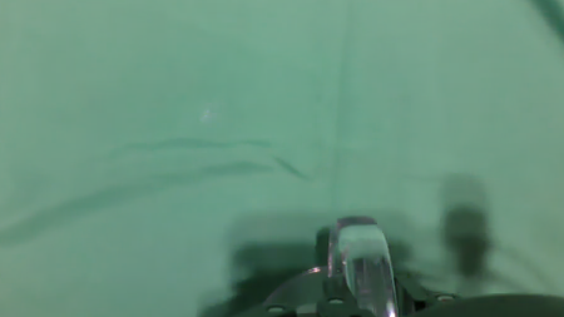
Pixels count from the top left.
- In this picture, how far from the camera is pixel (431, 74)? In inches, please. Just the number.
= 12.4
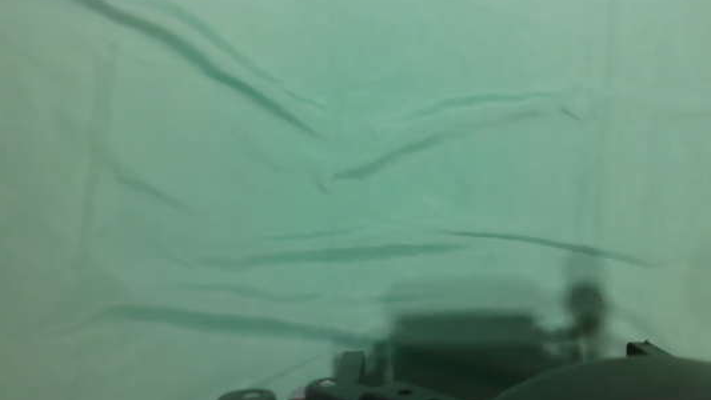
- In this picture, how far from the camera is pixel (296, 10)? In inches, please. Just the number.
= 16.8
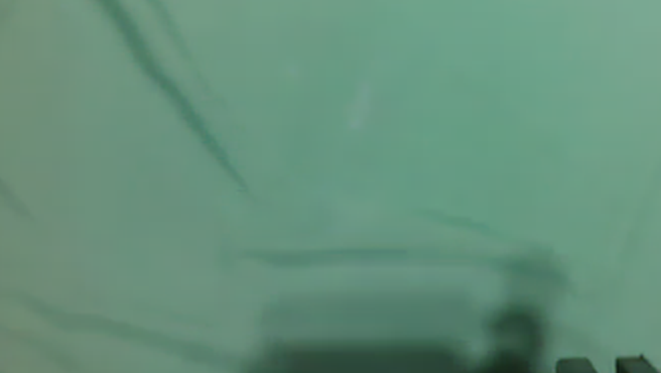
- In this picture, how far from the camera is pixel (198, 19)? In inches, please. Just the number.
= 19.1
